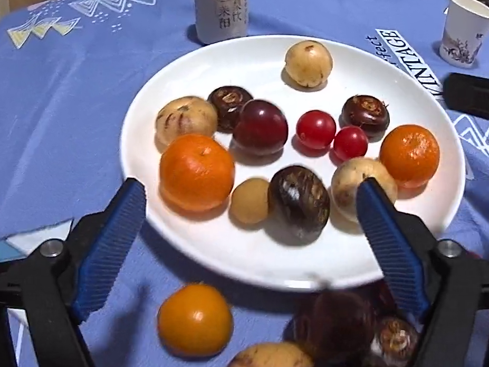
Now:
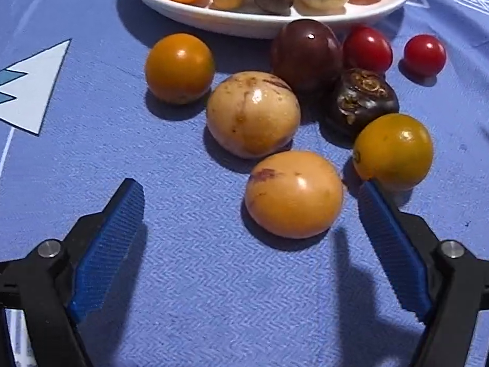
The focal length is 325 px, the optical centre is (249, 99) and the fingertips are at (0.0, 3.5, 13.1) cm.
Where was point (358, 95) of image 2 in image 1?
[384, 360]
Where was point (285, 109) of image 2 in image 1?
out of view
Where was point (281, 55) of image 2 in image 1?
[309, 331]
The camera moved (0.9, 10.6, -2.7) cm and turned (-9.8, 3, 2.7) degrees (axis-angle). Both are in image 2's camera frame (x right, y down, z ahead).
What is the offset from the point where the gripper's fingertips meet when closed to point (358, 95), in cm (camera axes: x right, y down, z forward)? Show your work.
In image 1: (384, 360)
Lens distortion: too large to triangulate
Depth by eye ≈ 16.2 cm
Right of the camera ≈ 5.7 cm
Down from the camera ≈ -0.2 cm
From the fingertips = (right, down, depth) − fingertips = (5.7, -0.2, 16.2) − (0.0, 3.5, 13.1) = (5.7, -3.7, 3.1) cm
Between the fingers? no
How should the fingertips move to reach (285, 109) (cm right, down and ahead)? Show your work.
In image 1: out of view, so can't triangulate
Depth by eye ≈ 14.5 cm
Right of the camera = (x − centre x) × depth / focal length = (285 − 249) × 14.5 / 325 = 1.6 cm
Down from the camera = (y − centre y) × depth / focal length = (109 − 99) × 14.5 / 325 = 0.4 cm
From the fingertips = (right, down, depth) − fingertips = (1.6, 0.4, 14.5) − (0.0, 3.5, 13.1) = (1.6, -3.1, 1.4) cm
Between the fingers? no
